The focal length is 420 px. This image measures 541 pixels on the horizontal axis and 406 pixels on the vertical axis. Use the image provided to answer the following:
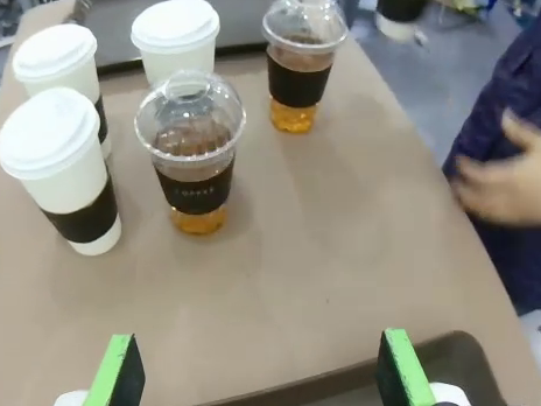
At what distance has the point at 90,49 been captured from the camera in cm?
36.7

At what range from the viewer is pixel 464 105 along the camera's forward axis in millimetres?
1991

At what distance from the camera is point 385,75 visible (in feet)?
6.750

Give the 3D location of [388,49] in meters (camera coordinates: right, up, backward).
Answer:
(0.659, 0.860, -2.202)

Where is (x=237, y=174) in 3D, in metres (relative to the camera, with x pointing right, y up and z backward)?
(-0.038, 0.033, -0.489)

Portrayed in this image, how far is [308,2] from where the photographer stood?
404 mm

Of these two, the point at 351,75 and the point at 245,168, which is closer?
the point at 245,168

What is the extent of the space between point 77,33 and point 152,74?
90mm

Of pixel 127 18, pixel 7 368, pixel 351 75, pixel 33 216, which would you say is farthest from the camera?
pixel 127 18

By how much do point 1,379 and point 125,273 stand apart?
17.2 centimetres

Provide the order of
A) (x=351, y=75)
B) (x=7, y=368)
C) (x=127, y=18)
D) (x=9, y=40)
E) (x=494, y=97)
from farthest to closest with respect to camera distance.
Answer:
(x=9, y=40), (x=127, y=18), (x=351, y=75), (x=494, y=97), (x=7, y=368)

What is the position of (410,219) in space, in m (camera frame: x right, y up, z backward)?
(0.162, -0.018, -0.469)

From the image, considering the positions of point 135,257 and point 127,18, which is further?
point 127,18

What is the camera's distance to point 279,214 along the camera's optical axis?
461mm

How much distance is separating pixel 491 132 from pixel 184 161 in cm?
44.8

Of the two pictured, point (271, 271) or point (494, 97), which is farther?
point (494, 97)

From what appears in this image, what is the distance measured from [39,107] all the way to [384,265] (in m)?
0.364

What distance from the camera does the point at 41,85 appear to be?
35.0cm

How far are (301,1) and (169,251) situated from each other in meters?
0.292

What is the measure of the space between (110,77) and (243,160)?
0.851 ft

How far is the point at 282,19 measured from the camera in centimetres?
40.4

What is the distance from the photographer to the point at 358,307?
404 mm

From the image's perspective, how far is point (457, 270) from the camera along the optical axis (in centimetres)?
43.4
